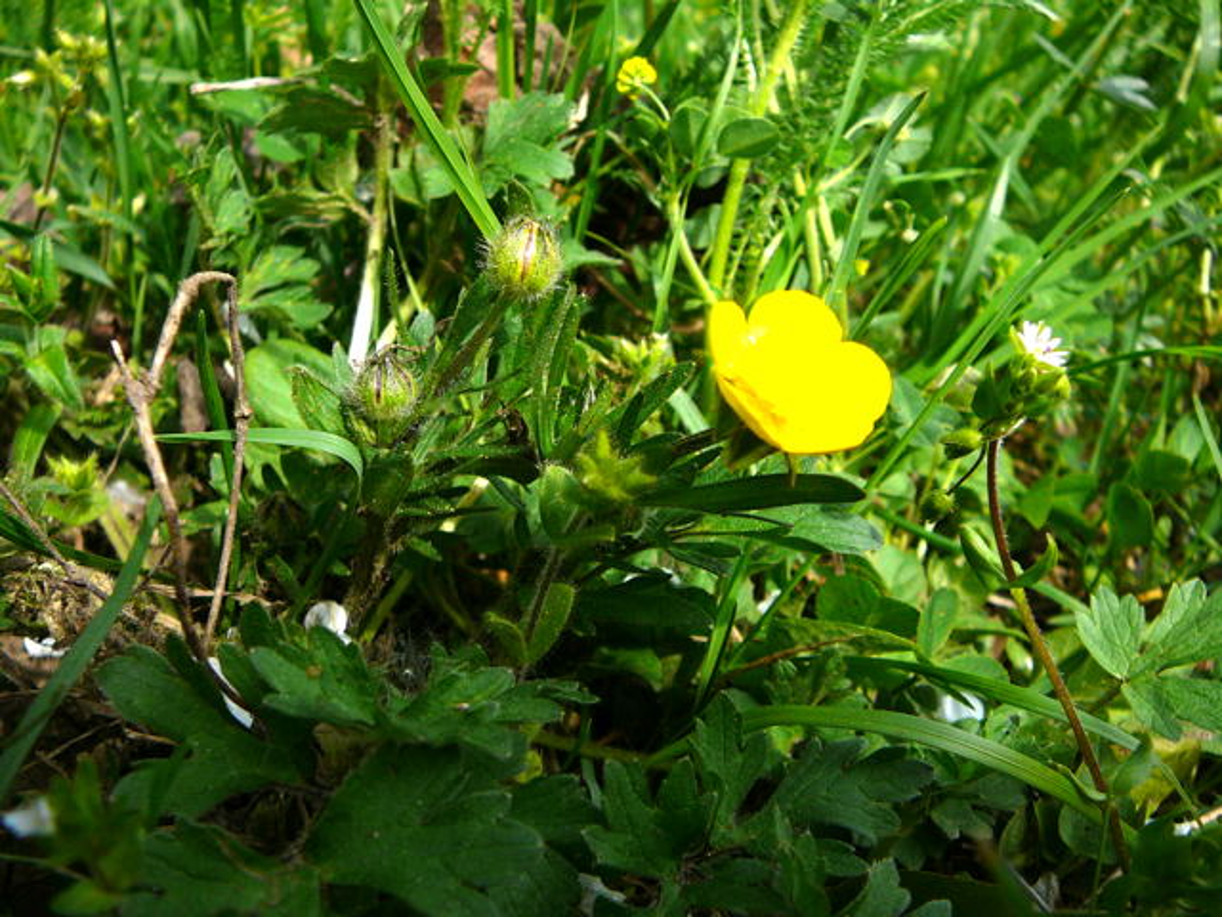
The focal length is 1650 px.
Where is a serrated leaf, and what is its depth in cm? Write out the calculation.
Position in the image: (191, 728)
Opposite edges: (111, 660), (256, 788)
Size in pixels = √((256 - 111)² + (788 - 660)²) = 193 px
True size ≈ 2.2 cm
Depth = focal length × true size / size in pixels = 1650 × 2.2 / 193 = 18.8 cm
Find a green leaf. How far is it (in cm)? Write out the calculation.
Position in the image: (934, 740)
Opposite edges: (743, 713), (1098, 809)
Size in pixels = √((1098 - 743)² + (809 - 713)²) = 368 px
True size ≈ 4.6 cm
Depth = focal length × true size / size in pixels = 1650 × 4.6 / 368 = 20.6 cm
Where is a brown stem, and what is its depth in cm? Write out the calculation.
Position in the image: (157, 463)
Opposite edges: (184, 283), (230, 696)
Size in pixels = √((230 - 184)² + (696 - 283)²) = 416 px
True size ≈ 5.0 cm
Depth = focal length × true size / size in pixels = 1650 × 5.0 / 416 = 19.8 cm
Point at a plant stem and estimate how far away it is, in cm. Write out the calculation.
Position in the image: (1045, 654)
Opposite edges: (991, 440), (1125, 868)
Size in pixels = √((1125 - 991)² + (868 - 440)²) = 448 px
True size ≈ 6.0 cm
Depth = focal length × true size / size in pixels = 1650 × 6.0 / 448 = 22.1 cm
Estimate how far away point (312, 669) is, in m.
0.182
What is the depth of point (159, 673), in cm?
18.9
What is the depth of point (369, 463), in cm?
20.8
